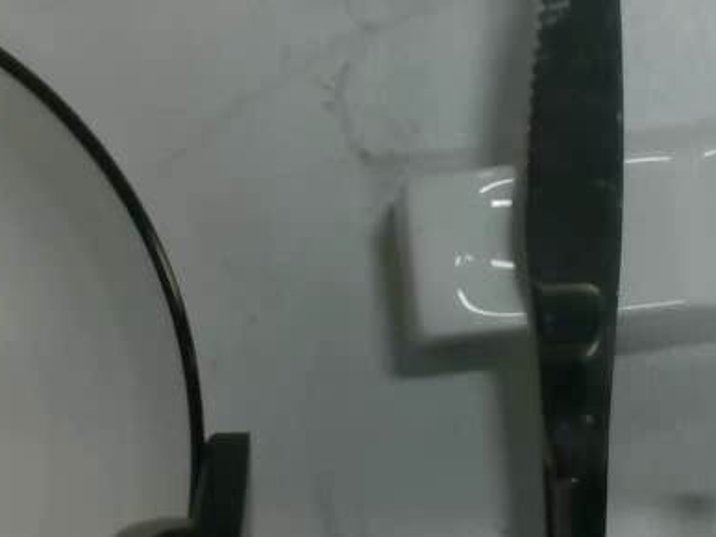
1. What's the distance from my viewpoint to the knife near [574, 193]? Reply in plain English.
The estimated depth of the knife near [574, 193] from the camera is 20.3 cm.
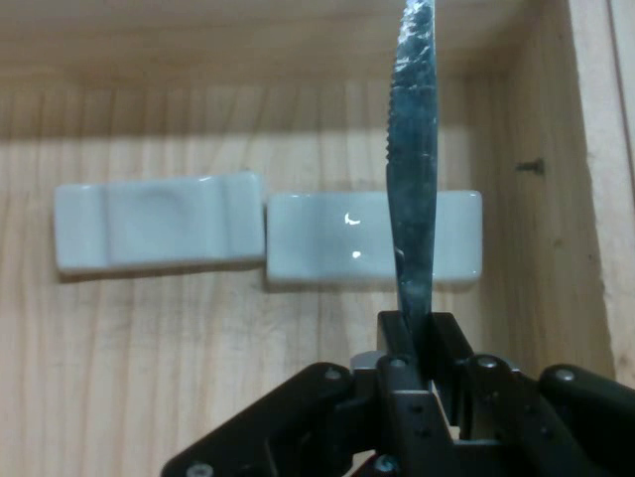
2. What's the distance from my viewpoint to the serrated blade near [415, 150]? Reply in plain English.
The estimated depth of the serrated blade near [415, 150] from the camera is 17.6 cm.
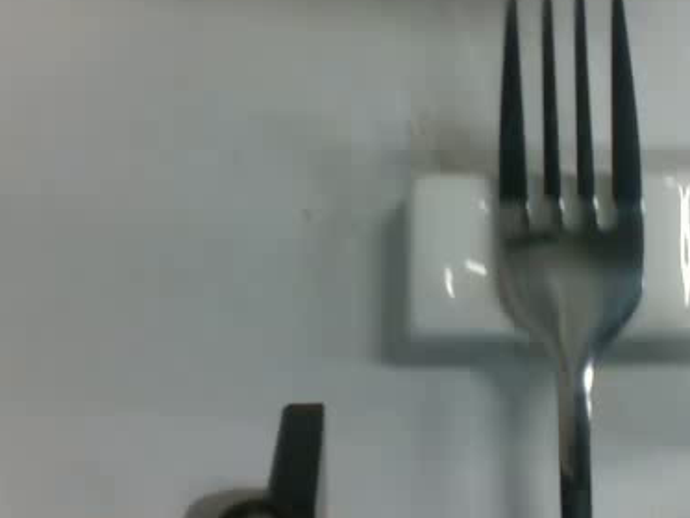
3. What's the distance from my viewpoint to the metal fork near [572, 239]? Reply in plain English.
The estimated depth of the metal fork near [572, 239] from the camera is 20.6 cm.
